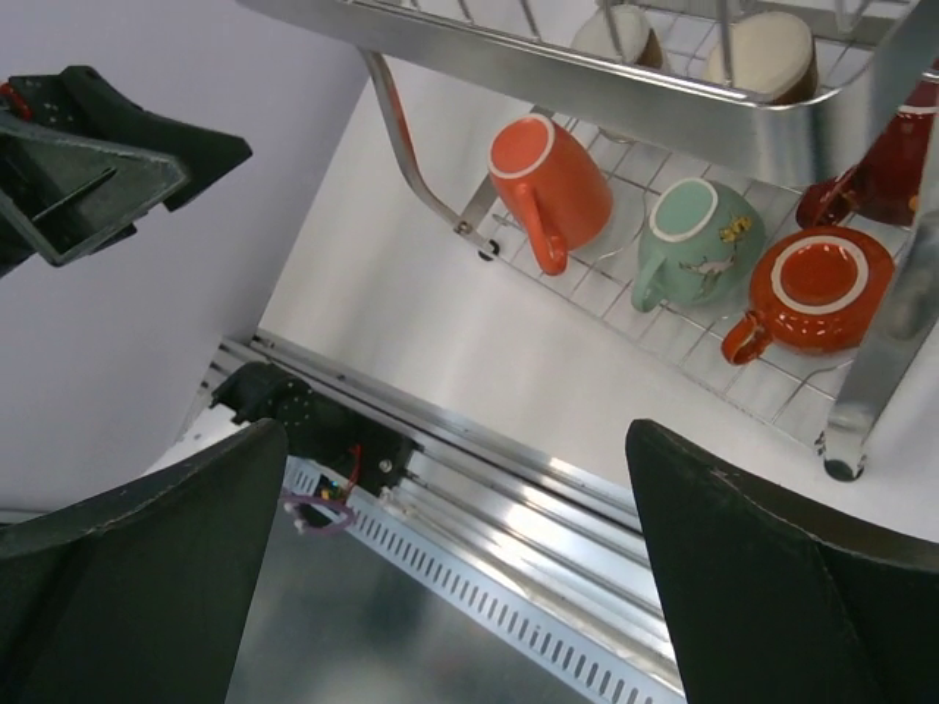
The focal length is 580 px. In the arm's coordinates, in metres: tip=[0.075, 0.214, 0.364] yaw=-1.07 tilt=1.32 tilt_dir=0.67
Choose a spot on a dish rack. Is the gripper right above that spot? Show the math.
Dish rack: pixel (760, 147)
Going straight down, the gripper lands at: (720, 540)
Gap right in the picture ≈ 0.082 m
Gap up in the picture ≈ 0.054 m
Picture right, in the arm's axes = (cos(yaw), sin(yaw)) = (cos(-1.07), sin(-1.07)) = (0.480, -0.877)
Picture up, in the arm's axes = (-sin(yaw), cos(yaw)) = (0.877, 0.480)
Move = gap right × picture right + gap up × picture up = 0.082 × (0.480, -0.877) + 0.054 × (0.877, 0.480) = (0.087, -0.046) m
Goal = tip + move = (0.075, 0.214) + (0.087, -0.046) = (0.162, 0.168) m
Distance to move = √(0.087² + (-0.046)²) = 0.098 m
Lined up (within 0.02 m)? 0.098 ≥ 0.02, so no
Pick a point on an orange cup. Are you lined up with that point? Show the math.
Orange cup: pixel (546, 176)
Going straight down, the gripper lands at: (720, 540)
Gap right in the picture ≈ -0.055 m
Gap up in the picture ≈ 0.253 m
Picture right, in the arm's axes = (cos(yaw), sin(yaw)) = (cos(-1.07), sin(-1.07)) = (0.480, -0.877)
Picture up, in the arm's axes = (-sin(yaw), cos(yaw)) = (0.877, 0.480)
Move = gap right × picture right + gap up × picture up = -0.055 × (0.480, -0.877) + 0.253 × (0.877, 0.480) = (0.195, 0.170) m
Goal = tip + move = (0.075, 0.214) + (0.195, 0.170) = (0.270, 0.384) m
Distance to move = √(0.195² + 0.170²) = 0.259 m
Lined up (within 0.02 m)? 0.259 ≥ 0.02, so no
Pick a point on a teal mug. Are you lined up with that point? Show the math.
Teal mug: pixel (702, 241)
Going straight down, the gripper lands at: (720, 540)
Gap right in the picture ≈ 0.037 m (measured parallel to the ground, though from here the point appears left of the landing spot)
Gap up in the picture ≈ 0.185 m
Picture right, in the arm's axes = (cos(yaw), sin(yaw)) = (cos(-1.07), sin(-1.07)) = (0.480, -0.877)
Picture up, in the arm's axes = (-sin(yaw), cos(yaw)) = (0.877, 0.480)
Move = gap right × picture right + gap up × picture up = 0.037 × (0.480, -0.877) + 0.185 × (0.877, 0.480) = (0.180, 0.056) m
Goal = tip + move = (0.075, 0.214) + (0.180, 0.056) = (0.255, 0.270) m
Distance to move = √(0.180² + 0.056²) = 0.189 m
Lined up (within 0.02 m)? 0.189 ≥ 0.02, so no
